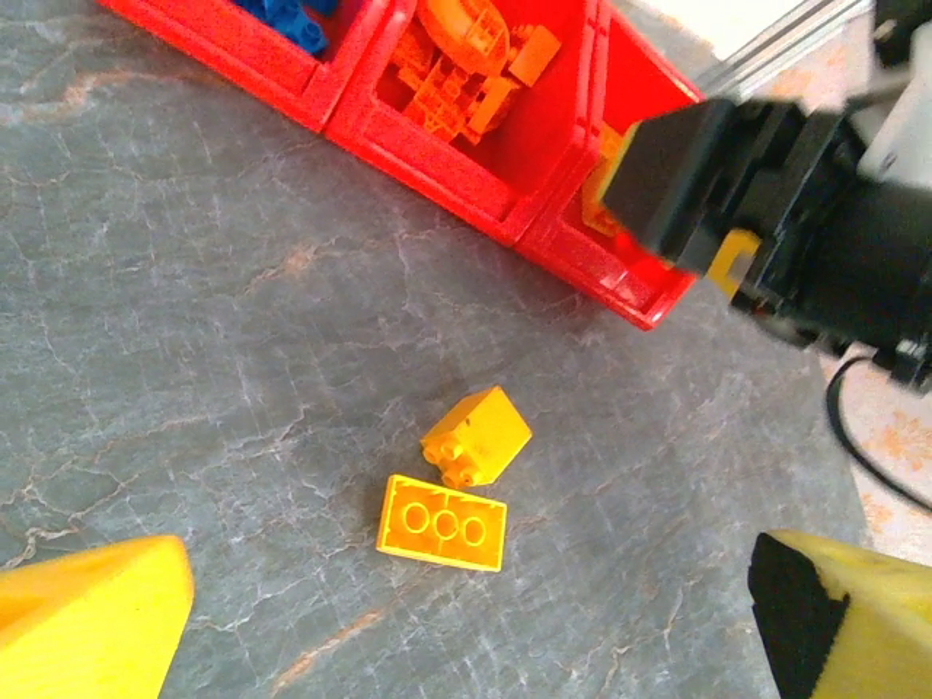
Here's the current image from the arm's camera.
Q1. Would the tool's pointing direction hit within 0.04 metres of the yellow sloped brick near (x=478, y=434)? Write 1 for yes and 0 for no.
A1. 0

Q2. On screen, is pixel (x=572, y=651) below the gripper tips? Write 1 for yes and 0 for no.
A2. 1

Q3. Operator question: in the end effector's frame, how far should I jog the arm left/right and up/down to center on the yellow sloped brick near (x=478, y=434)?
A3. 0.6 centimetres right / 8.3 centimetres down

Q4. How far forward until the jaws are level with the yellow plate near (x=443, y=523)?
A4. 13.2 centimetres

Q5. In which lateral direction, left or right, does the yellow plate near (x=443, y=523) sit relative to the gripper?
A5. left

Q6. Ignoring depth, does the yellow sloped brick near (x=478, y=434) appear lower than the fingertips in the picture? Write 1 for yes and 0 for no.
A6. 0

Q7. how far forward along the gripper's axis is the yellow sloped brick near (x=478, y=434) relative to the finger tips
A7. 16.0 centimetres

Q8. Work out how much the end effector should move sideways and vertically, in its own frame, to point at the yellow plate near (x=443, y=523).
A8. 1.0 centimetres left / 11.3 centimetres down

